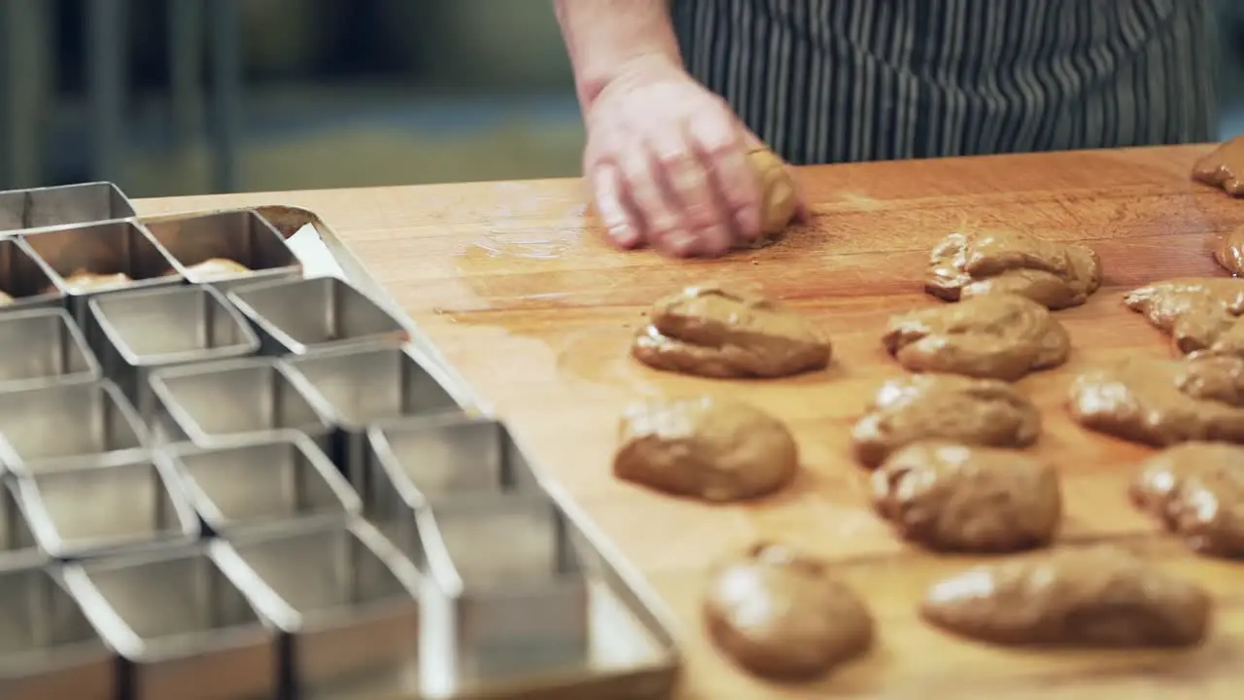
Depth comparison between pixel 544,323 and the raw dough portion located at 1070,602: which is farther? pixel 544,323
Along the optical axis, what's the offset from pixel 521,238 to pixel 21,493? -0.48 metres
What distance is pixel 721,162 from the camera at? 1.78 metres
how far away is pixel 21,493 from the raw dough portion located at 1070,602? 0.52 metres
